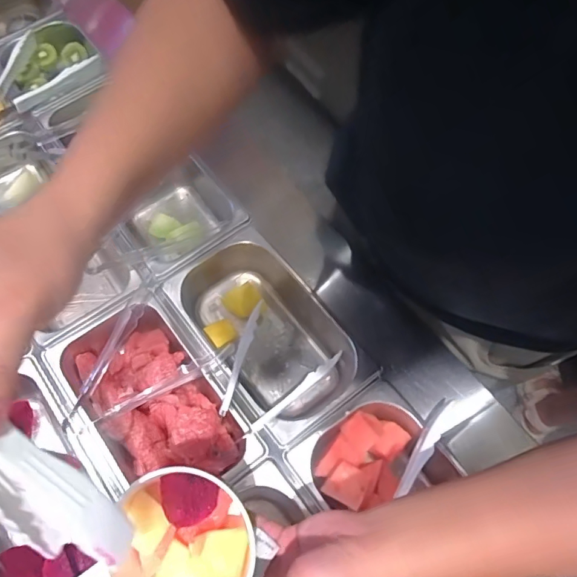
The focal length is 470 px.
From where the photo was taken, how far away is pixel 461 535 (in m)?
0.32

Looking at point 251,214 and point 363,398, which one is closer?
point 363,398

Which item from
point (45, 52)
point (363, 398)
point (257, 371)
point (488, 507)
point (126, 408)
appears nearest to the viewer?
point (488, 507)

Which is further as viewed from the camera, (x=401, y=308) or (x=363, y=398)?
(x=401, y=308)

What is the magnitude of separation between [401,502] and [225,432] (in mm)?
256

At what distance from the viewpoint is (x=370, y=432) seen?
0.52 m

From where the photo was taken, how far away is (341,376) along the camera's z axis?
59.5cm

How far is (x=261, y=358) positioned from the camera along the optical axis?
60.9 cm

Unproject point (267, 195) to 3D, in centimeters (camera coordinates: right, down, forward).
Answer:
(-3.2, -12.6, 64.6)

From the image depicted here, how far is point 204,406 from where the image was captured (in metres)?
0.54

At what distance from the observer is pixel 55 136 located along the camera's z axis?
65.0cm

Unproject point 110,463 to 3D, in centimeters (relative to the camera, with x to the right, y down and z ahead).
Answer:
(-19.3, 18.9, 47.2)

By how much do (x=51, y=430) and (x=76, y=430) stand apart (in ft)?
0.19

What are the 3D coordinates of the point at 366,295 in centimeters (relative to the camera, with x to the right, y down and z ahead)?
(10.0, 1.1, 62.8)

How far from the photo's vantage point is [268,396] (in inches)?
23.22

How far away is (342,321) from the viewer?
58.7cm

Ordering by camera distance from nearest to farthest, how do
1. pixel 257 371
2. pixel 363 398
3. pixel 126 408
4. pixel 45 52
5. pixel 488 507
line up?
pixel 488 507 → pixel 126 408 → pixel 363 398 → pixel 257 371 → pixel 45 52

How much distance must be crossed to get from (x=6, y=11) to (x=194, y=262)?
0.66 metres

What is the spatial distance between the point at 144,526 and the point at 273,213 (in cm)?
43.4

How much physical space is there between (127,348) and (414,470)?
0.36 m

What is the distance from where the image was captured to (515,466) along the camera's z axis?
1.144 feet

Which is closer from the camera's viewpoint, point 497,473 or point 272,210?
point 497,473

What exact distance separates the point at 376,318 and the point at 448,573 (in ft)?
1.07
